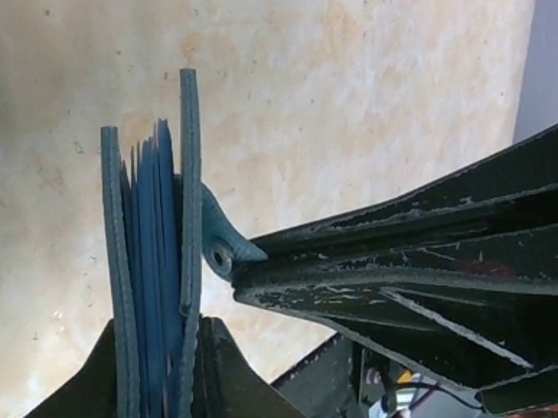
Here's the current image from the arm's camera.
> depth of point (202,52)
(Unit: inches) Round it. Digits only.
11
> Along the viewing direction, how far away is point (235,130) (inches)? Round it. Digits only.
12
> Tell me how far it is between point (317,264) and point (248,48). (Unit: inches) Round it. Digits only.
7
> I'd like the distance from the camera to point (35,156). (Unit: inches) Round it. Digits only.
8
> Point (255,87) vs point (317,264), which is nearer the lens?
point (317,264)
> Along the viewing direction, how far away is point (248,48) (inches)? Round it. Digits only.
12
